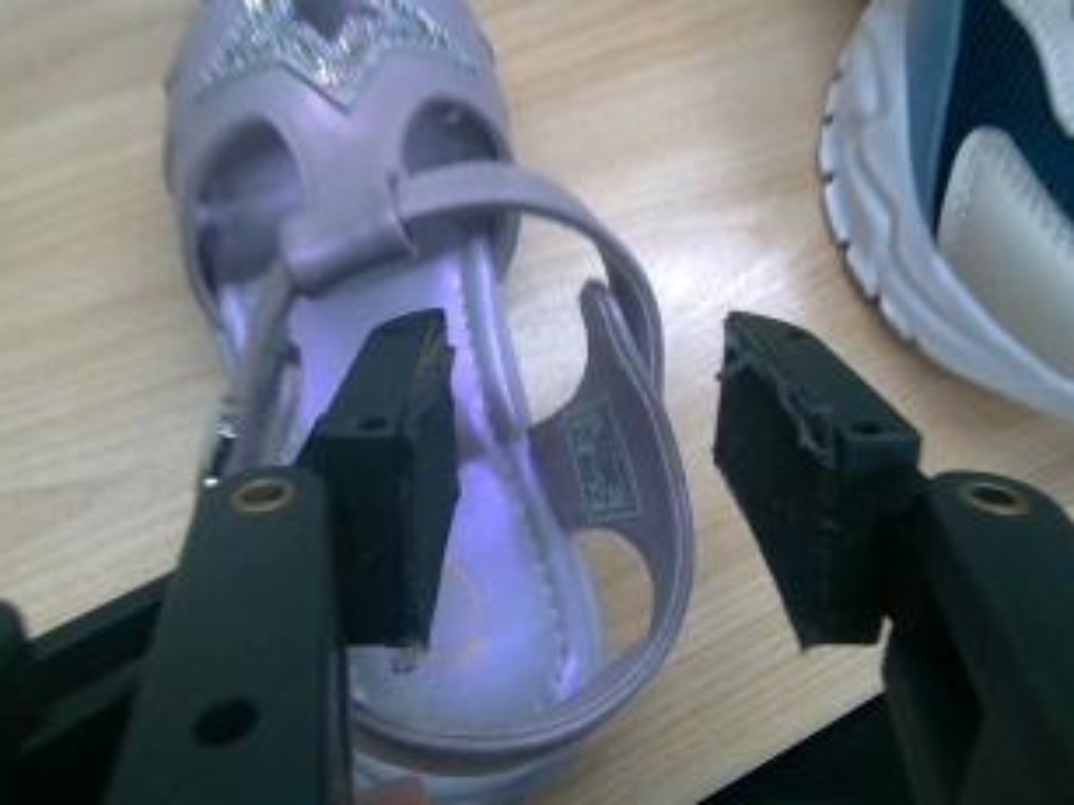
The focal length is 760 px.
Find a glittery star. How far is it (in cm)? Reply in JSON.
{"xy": [330, 12], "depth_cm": 13.2}
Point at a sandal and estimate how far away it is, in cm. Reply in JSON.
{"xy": [295, 99], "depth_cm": 12.1}
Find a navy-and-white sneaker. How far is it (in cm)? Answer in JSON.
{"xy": [1051, 138], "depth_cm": 14.4}
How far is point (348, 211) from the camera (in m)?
0.093
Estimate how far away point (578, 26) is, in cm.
20.0
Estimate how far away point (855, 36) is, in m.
0.198
